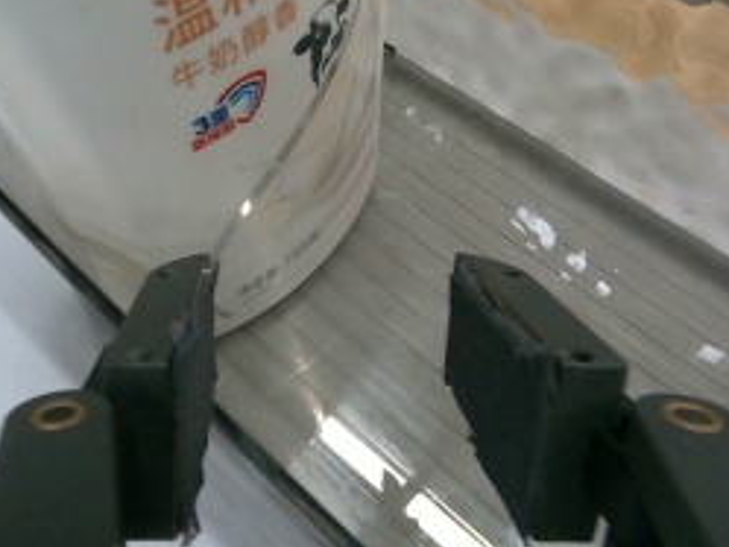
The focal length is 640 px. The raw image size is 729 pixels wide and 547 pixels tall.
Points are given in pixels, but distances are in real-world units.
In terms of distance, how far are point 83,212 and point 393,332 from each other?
0.103 meters

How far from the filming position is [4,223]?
0.211m

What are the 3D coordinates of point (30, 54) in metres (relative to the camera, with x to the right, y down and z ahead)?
(-0.050, -0.033, 0.089)

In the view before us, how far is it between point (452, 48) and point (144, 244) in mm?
145

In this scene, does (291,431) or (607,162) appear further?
(607,162)

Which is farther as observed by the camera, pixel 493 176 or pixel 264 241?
pixel 493 176

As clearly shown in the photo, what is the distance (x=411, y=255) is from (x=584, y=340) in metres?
0.129

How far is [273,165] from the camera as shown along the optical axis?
5.50 inches

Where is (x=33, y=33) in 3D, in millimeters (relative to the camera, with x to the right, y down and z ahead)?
(-48, -35, 86)

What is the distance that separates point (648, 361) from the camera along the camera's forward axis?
19.6 centimetres

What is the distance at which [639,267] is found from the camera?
0.691ft

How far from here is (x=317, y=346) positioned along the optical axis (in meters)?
0.193

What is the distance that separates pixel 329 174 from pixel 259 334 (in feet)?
0.190

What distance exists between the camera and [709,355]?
0.650ft

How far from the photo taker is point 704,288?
0.681 feet

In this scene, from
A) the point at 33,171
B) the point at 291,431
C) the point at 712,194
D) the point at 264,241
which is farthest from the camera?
the point at 712,194

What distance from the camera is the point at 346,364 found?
191 mm

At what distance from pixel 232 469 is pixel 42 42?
126 millimetres

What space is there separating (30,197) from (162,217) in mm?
32

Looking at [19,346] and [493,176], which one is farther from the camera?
[493,176]

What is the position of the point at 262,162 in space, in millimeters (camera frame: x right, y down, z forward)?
(-22, -24, 136)

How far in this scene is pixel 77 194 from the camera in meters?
0.118

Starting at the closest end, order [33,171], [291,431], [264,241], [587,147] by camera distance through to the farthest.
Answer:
1. [33,171]
2. [264,241]
3. [291,431]
4. [587,147]
